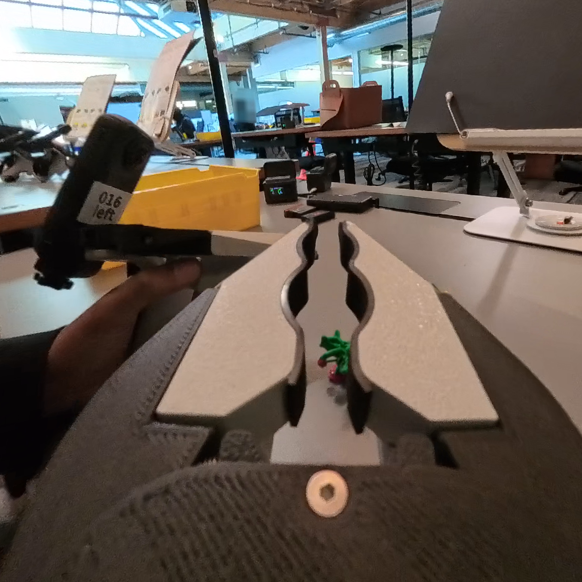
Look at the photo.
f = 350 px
Camera-to-point (275, 374) range (millimeters)? Digits only.
=> 75
Camera-to-point (298, 122) range (millimeters)? Digits only.
=> 3096
Camera-to-point (5, 58) range (millimeters)? Digits only.
=> 5142
Camera-to-point (561, 361) range (millimeters)? Digits only.
=> 237
Camera-to-point (449, 44) range (millimeters)? Digits only.
=> 471
Camera-to-point (434, 111) range (millimeters)? Digits only.
=> 487
Point (275, 374) is how far from point (434, 111) (millimeters)? Digits only.
=> 557
What's the spatial distance between point (5, 58) and point (449, 44) (millimeters)? Digits only.
=> 7010
